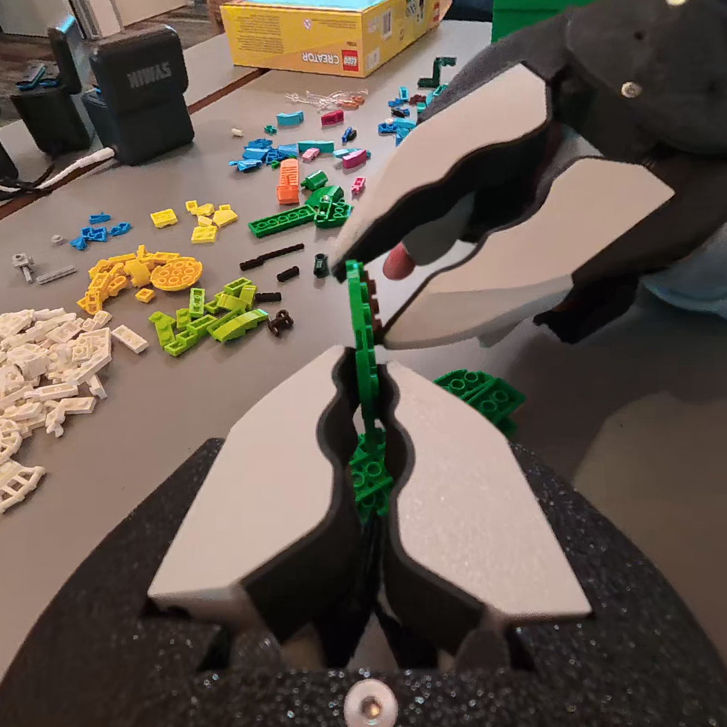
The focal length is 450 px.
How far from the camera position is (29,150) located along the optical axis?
17.84 inches

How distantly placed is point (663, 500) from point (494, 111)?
0.159 metres

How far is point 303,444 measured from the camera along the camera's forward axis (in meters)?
0.091

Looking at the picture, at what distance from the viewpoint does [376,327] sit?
13.6 centimetres

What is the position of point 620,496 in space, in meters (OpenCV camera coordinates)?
(0.104, 0.055, 0.178)

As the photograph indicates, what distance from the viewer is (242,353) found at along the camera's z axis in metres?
0.246

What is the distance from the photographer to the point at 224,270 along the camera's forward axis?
30.1 cm

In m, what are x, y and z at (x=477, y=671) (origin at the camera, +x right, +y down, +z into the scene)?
(0.013, 0.037, 0.050)

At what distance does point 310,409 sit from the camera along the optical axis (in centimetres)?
10.3

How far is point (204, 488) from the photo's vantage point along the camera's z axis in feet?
0.264

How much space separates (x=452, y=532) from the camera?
0.072m

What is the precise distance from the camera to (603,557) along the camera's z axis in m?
0.068

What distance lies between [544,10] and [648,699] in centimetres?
64.4

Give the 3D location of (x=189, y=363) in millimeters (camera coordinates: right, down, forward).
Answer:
(-94, 2, 242)
